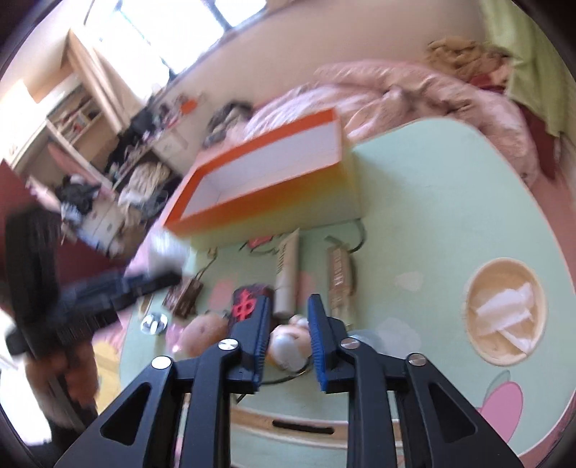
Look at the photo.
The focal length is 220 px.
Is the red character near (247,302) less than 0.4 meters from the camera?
yep
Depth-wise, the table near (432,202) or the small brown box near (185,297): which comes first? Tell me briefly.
The table.
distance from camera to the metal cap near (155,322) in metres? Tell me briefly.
0.258 meters, roughly.
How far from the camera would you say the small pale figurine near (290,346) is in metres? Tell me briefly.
0.133 meters or so.
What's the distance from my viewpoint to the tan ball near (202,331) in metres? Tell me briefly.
Roughly 0.179 meters from the viewpoint.
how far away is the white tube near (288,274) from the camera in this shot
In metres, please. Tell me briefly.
That's 0.188 meters.
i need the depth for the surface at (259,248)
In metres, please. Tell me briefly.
About 0.248 meters from the camera.
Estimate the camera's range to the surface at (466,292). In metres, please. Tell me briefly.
Close to 0.119 meters.
